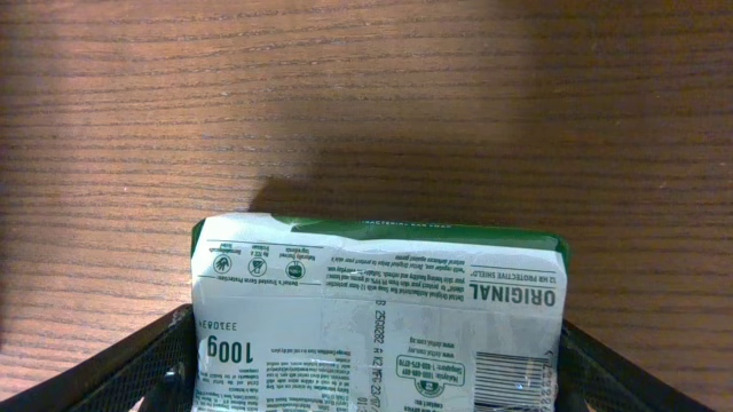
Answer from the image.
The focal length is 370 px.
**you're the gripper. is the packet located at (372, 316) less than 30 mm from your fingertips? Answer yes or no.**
yes

